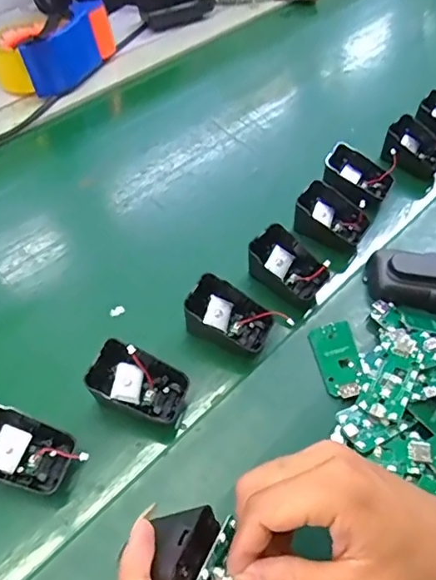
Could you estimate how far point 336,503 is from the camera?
0.721ft

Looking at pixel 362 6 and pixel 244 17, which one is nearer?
pixel 244 17

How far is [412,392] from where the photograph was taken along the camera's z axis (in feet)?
1.159

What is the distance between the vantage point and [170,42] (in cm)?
77.3

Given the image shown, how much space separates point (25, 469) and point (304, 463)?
19.4cm

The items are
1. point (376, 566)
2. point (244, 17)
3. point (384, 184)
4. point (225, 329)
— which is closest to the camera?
point (376, 566)

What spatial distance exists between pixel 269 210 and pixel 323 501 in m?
0.400

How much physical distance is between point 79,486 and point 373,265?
0.974 ft

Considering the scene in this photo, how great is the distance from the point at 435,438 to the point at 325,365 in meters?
0.091

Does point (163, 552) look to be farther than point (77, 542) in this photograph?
No

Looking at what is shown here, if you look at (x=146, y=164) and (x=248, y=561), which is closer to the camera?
(x=248, y=561)

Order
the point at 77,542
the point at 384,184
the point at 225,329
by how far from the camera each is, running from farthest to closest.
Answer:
the point at 384,184 → the point at 225,329 → the point at 77,542

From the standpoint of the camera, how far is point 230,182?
1.817 ft

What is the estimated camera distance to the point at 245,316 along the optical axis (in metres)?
0.410

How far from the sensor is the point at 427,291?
41.6cm

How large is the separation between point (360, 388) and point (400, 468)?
0.199 ft

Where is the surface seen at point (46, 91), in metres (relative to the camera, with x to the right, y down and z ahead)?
(-0.208, -0.240, 0.614)

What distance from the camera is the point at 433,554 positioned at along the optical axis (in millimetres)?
223

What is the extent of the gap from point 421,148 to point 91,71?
423 millimetres

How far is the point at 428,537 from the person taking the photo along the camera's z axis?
22.4cm

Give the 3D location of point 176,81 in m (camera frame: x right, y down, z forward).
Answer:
(-0.069, -0.348, 0.854)

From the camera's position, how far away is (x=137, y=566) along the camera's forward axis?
0.214 metres

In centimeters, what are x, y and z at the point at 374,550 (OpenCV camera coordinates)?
(6.9, 11.5, 21.7)
